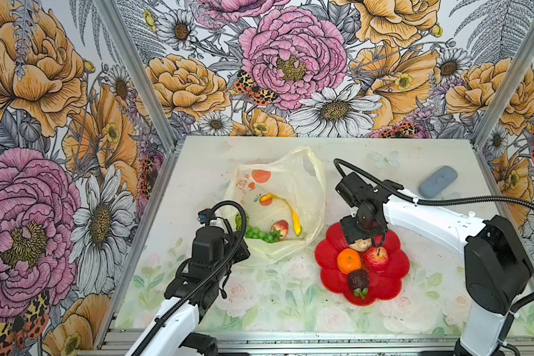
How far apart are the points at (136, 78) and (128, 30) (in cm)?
14.4
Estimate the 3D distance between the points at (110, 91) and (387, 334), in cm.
99.9
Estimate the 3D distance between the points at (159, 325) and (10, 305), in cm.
33.2
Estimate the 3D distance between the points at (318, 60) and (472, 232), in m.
0.72
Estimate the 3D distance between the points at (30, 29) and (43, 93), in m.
0.12
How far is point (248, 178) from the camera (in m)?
0.99
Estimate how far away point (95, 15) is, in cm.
84.6
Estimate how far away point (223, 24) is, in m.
0.94
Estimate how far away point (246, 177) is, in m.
0.99
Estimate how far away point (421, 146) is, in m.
1.23
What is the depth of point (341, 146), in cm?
124.2
